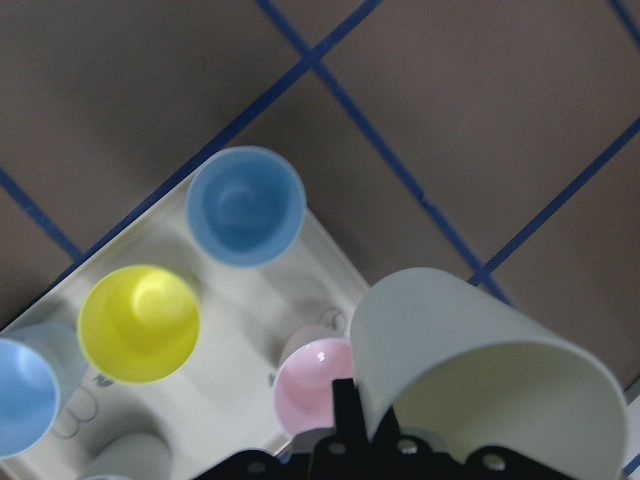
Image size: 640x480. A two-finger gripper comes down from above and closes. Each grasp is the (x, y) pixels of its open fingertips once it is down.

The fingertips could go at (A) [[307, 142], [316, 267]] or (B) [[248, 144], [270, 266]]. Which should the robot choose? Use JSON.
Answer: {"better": "B", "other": "slips"}

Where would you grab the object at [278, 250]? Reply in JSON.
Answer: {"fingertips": [[240, 145], [246, 269]]}

